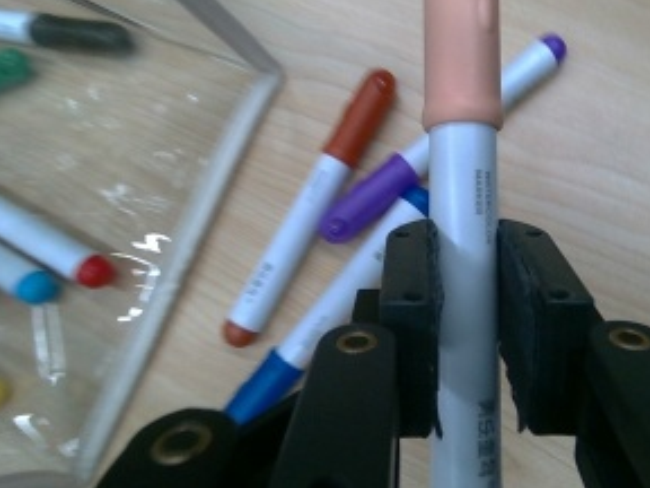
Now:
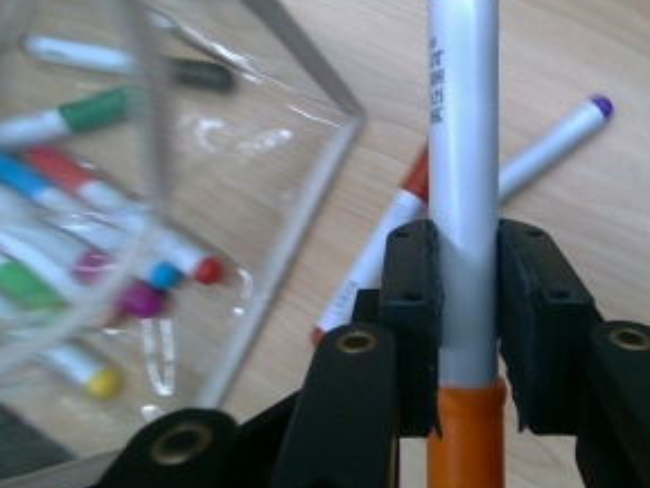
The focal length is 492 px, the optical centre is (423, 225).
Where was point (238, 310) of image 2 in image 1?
[139, 304]
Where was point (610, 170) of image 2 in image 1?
[566, 121]
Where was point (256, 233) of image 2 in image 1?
[159, 214]
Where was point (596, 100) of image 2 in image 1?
[547, 41]
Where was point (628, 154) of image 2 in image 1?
[586, 101]
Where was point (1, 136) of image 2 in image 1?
out of view
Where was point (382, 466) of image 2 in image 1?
on the gripper
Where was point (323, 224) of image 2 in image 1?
[236, 200]
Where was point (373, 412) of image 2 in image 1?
on the gripper
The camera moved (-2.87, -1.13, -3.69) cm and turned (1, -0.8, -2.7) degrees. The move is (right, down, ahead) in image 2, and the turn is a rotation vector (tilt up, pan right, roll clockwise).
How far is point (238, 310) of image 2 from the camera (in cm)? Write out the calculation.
Match in image 1: (139, 304)
Lens distortion: small
With the camera's turn undone = (139, 304) rotated by (-1, 0.8, 2.7) degrees = (144, 299)
Disparity in x = 144 - 238 = -94 px
Pixels from centre = 144 - 423 = -279 px
Depth = (focal length * move right - pixels from centre * move ahead) / disparity = (492 * (-2.87) - (-279) * (-3.69)) / (-94) = (-1412.04 - 1029.51) / (-94) = -2441.55 / (-94) = 26.0 cm
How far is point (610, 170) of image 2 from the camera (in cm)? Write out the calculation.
Match in image 1: (566, 121)
Lens distortion: small
With the camera's turn undone = (566, 121) rotated by (-1, 0.8, 2.7) degrees = (578, 137)
Disparity in y = 137 - 170 = -33 px
Pixels from centre = 137 - 225 = -88 px
Depth = (focal length * move down - pixels from centre * move ahead) / disparity = (492 * (-1.13) - (-88) * (-3.69)) / (-33) = (-555.96 - 324.72) / (-33) = -880.68 / (-33) = 26.7 cm
